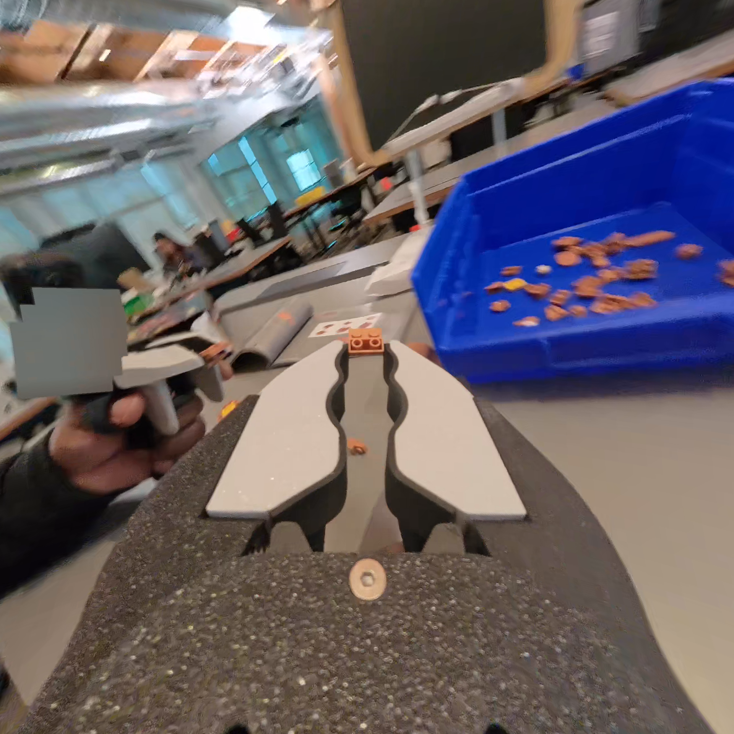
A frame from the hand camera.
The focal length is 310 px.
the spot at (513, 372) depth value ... 216 mm
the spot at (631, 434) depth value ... 166 mm
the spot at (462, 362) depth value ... 209 mm
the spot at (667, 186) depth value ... 322 mm
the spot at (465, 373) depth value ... 216 mm
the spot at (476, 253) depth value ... 367 mm
